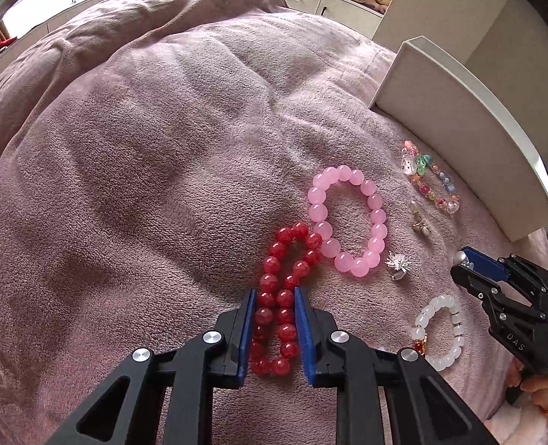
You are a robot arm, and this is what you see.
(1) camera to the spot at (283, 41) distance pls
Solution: around 0.226 meters
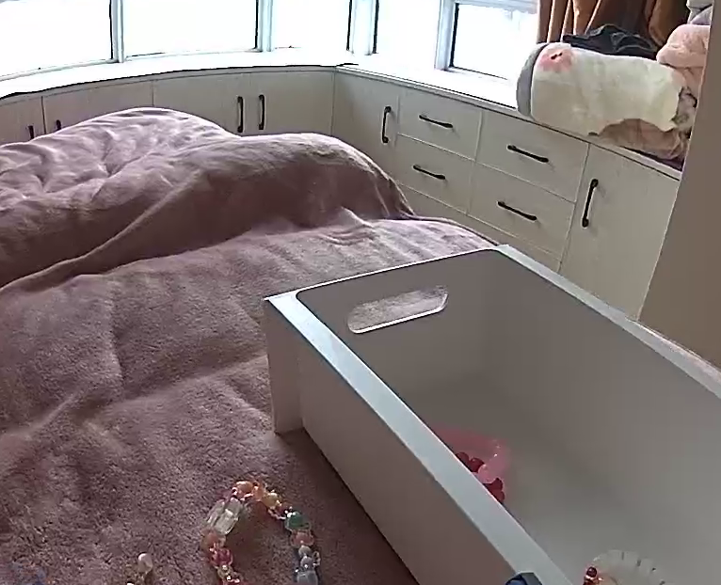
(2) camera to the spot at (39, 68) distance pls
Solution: around 1.972 meters
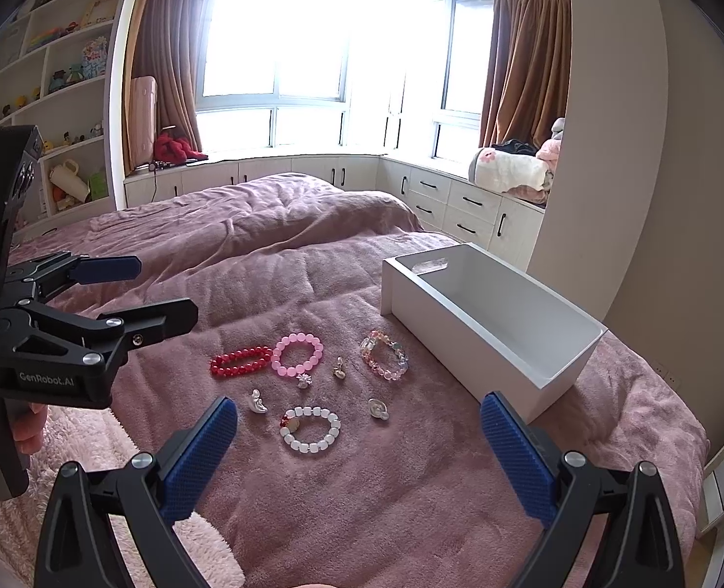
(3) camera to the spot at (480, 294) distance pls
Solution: around 0.503 meters
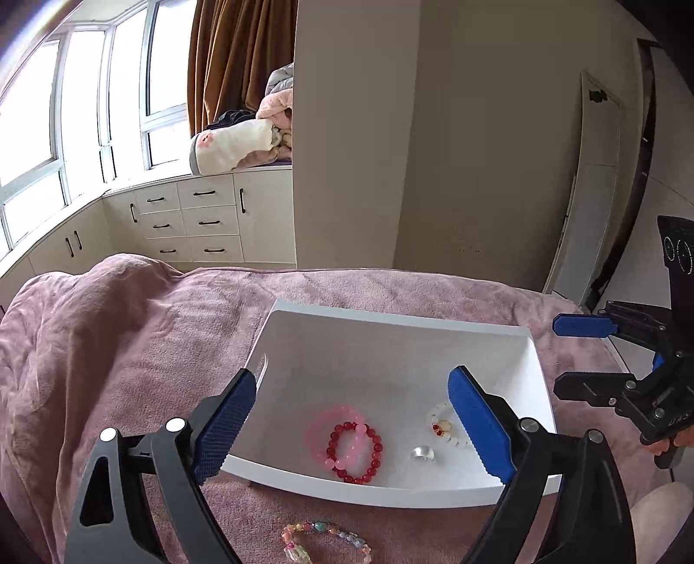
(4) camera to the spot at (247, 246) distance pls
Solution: around 1.380 meters
